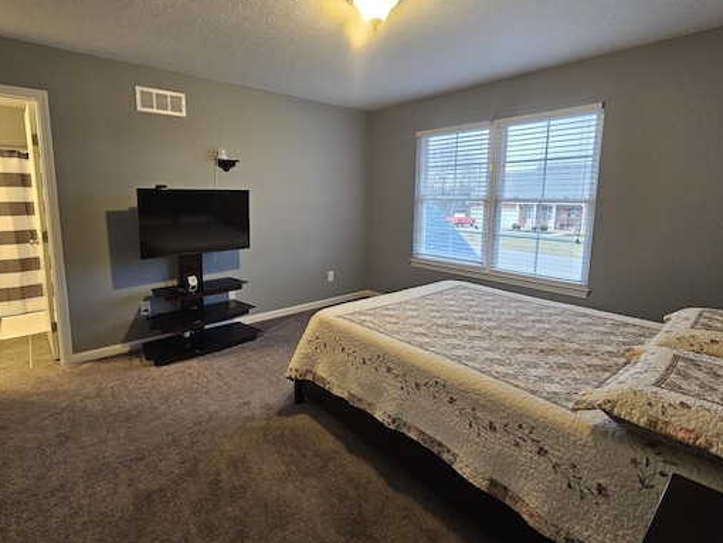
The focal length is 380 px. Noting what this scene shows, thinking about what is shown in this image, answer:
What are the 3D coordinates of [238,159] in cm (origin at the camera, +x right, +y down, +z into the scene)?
(-122, -112, 365)

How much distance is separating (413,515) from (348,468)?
1.30 ft

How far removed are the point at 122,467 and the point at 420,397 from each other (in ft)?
5.08

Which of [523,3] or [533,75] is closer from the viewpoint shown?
[523,3]

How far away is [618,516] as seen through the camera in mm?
1223

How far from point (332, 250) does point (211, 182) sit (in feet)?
5.52

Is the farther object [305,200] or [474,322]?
[305,200]

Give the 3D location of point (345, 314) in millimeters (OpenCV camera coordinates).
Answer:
(-113, 261, 2421)

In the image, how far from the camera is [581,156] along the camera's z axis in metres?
3.12

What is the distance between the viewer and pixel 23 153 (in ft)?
13.2

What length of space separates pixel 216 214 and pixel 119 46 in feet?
4.61

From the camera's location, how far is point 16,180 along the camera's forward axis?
159 inches

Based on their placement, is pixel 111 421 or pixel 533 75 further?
pixel 533 75

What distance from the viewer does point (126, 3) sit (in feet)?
6.54

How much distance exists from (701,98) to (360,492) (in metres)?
3.18

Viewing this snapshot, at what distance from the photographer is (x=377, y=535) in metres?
1.62

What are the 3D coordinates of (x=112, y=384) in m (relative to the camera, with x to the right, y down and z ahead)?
(-1.81, 0.81, 2.71)

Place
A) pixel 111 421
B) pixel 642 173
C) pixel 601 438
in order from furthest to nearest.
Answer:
1. pixel 642 173
2. pixel 111 421
3. pixel 601 438

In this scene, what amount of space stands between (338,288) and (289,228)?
3.55 feet

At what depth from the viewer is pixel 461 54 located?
284 centimetres

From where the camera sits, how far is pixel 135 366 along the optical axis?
3.00 m

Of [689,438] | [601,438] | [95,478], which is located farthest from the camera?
[95,478]

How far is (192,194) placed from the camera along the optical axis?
3.11m
